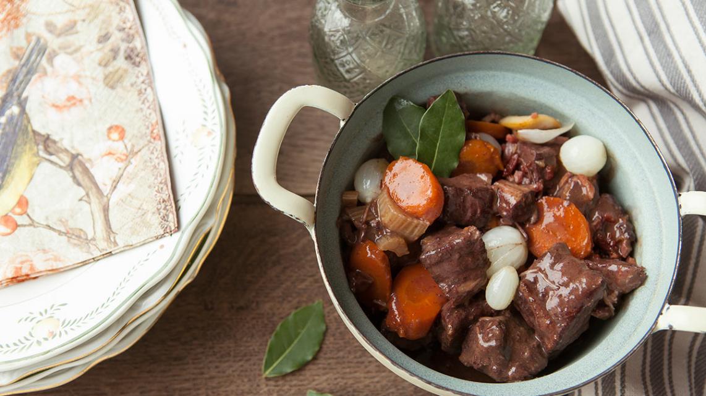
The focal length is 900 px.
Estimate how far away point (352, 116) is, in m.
0.455
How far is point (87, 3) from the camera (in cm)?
51.9
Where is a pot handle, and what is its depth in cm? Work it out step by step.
Location: (274, 142)
Edges: (272, 206), (308, 85)
Apparent size = √((308 - 272)² + (206 - 85)²) = 126 px
True size ≈ 6.0 cm
Distance = focal length × true size / apparent size = 900 × 6.0 / 126 = 42.9 cm
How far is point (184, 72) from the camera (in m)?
0.506
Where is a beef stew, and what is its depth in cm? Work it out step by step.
Location: (472, 262)
Edges: (341, 235), (644, 269)
Apparent size = √((644 - 341)² + (269 - 235)²) = 305 px
True size ≈ 15.6 cm
Distance = focal length × true size / apparent size = 900 × 15.6 / 305 = 46.0 cm
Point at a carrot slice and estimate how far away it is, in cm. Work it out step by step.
Location: (413, 303)
Edges: (407, 338), (421, 264)
Apparent size = √((421 - 407)² + (338 - 264)²) = 75 px
True size ≈ 3.9 cm
Distance = focal length × true size / apparent size = 900 × 3.9 / 75 = 46.8 cm
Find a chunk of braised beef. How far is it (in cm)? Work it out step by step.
Location: (557, 296)
Edges: (549, 356), (566, 246)
Apparent size = √((566 - 549)² + (356 - 246)²) = 111 px
True size ≈ 5.5 cm
Distance = focal length × true size / apparent size = 900 × 5.5 / 111 = 44.6 cm
